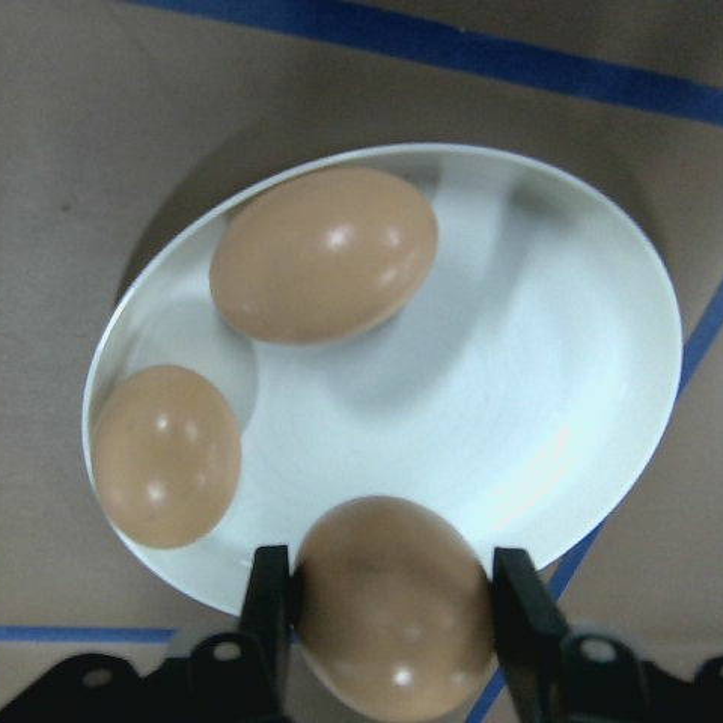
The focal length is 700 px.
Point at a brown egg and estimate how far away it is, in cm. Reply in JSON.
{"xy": [396, 601], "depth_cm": 13.3}
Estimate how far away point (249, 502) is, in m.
0.24
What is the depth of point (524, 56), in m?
0.18
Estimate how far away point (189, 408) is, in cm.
19.0
